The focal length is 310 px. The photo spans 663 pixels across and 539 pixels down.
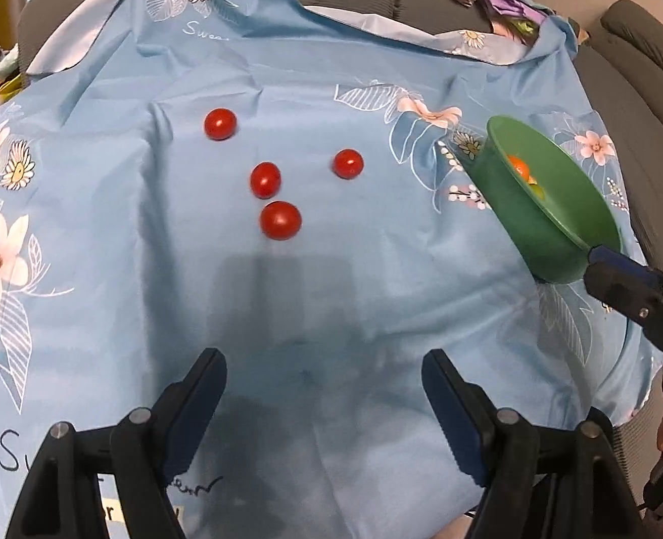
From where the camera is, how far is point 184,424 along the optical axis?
71 mm

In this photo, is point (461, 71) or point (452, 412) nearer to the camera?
point (452, 412)

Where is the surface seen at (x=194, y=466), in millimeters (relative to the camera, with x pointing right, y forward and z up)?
(-65, 115, -94)

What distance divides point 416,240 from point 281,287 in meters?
0.120

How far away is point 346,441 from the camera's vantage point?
146 mm

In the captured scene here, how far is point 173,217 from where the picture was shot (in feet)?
0.685

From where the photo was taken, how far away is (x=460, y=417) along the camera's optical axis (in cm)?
7.5

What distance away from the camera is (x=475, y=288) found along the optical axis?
219 millimetres

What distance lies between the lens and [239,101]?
0.870 feet

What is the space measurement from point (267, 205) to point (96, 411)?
0.179 m

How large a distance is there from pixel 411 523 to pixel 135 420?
170mm

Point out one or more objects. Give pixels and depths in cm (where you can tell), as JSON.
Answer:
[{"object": "blue floral cloth", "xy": [327, 296], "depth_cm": 20.8}, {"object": "grey sofa", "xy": [655, 68]}, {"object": "bowl", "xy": [554, 215]}]

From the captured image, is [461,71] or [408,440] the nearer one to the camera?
[408,440]

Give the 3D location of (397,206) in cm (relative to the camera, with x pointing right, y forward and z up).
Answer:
(5.9, 26.8, 5.6)

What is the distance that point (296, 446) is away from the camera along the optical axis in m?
0.136

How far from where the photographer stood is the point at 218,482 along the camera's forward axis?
115 mm

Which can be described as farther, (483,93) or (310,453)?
(483,93)

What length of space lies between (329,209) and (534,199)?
0.556 ft
